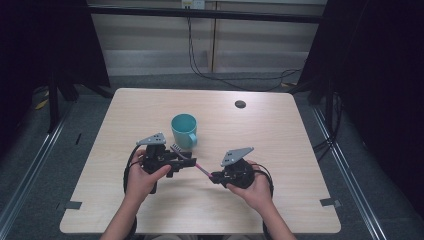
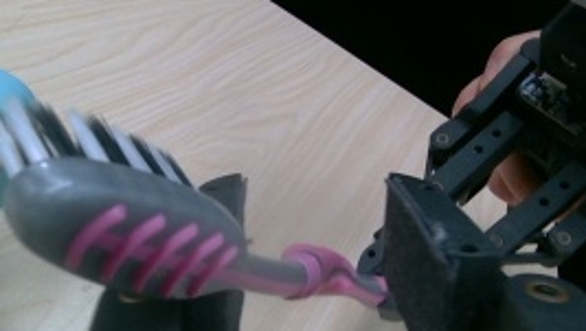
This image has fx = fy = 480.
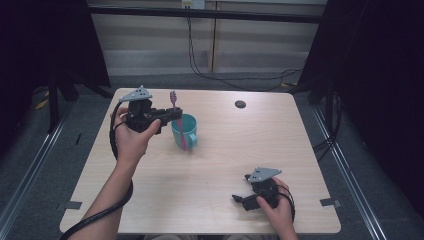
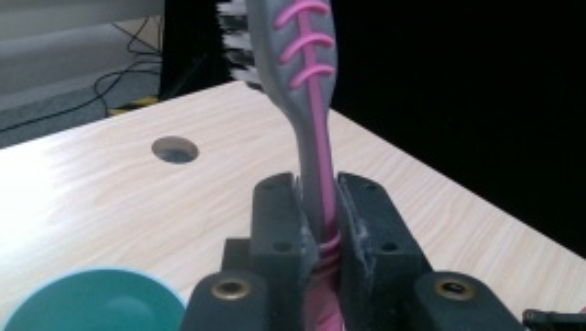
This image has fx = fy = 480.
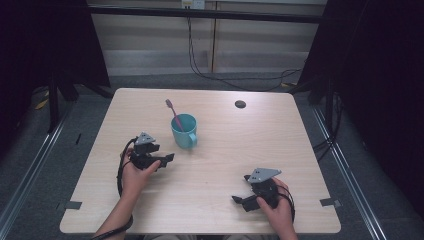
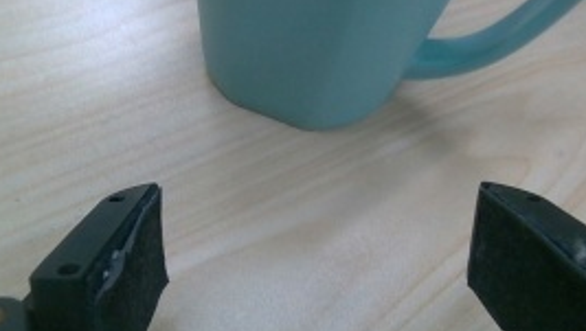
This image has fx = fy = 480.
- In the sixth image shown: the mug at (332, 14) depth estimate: 0.123 m.
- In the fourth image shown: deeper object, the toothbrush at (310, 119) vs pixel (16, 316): Pixel (16, 316).
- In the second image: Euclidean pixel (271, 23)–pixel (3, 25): 0.276 m.
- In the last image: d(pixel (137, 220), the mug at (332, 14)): 0.073 m.
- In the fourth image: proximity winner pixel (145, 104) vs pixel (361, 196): Pixel (361, 196).
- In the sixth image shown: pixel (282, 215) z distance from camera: 0.141 m.
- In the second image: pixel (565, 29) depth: 0.172 m.
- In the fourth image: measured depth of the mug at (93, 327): 0.254 m.
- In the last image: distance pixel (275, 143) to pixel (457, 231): 0.063 m.
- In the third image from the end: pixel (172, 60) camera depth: 1.580 m.
